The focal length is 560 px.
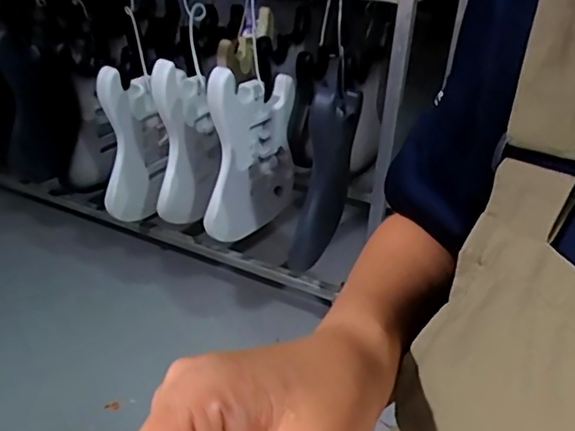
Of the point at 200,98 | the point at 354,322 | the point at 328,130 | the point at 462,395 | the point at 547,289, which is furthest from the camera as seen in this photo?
the point at 200,98

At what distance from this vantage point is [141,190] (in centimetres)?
137.3

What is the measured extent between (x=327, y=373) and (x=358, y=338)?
0.115 feet

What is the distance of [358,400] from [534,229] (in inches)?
3.35

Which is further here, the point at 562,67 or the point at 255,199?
the point at 255,199

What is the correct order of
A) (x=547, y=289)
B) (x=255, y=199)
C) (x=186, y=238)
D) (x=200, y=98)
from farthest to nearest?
(x=186, y=238) > (x=255, y=199) > (x=200, y=98) > (x=547, y=289)

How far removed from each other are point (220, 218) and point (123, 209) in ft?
0.91

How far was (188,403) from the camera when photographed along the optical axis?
0.16 meters

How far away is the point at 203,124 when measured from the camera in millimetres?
1252

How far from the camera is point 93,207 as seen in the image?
1.64 m

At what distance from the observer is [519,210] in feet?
0.66

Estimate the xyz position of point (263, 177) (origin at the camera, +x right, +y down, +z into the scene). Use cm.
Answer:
(-5.6, -9.1, 132.3)

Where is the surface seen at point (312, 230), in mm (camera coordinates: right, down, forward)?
(53, 31, 1165)

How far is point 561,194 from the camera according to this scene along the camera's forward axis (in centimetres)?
18.7

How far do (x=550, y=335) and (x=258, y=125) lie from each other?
106.6 cm

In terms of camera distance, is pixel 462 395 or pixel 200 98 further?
pixel 200 98

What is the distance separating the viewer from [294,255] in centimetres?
116.3

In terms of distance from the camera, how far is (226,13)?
1573mm

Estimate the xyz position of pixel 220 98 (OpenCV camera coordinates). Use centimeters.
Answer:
(-12.8, -22.6, 107.0)

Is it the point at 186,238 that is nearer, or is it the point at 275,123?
the point at 275,123

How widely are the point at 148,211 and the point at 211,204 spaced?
0.37m

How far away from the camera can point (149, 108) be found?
48.75 inches
